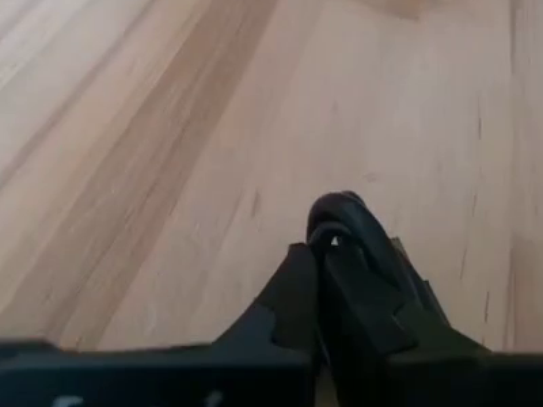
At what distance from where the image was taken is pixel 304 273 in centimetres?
8.8

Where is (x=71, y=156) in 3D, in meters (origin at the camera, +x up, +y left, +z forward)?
(0.015, 0.064, 0.142)

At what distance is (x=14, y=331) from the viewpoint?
0.372ft

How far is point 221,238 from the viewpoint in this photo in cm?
13.5

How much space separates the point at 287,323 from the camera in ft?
0.219

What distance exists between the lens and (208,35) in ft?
0.591

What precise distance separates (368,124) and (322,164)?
29 mm

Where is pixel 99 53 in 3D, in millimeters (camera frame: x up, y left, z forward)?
(57, 65, 166)

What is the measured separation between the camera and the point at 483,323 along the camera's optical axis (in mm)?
133

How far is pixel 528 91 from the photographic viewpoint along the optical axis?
192 mm

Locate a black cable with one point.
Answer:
(334, 210)

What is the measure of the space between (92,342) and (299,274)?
6.2 centimetres

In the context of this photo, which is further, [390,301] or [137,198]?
[137,198]

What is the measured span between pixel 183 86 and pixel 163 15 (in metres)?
0.041

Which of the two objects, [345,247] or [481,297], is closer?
[345,247]

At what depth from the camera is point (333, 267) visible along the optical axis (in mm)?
91

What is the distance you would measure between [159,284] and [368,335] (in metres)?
0.074

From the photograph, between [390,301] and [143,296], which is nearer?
[390,301]
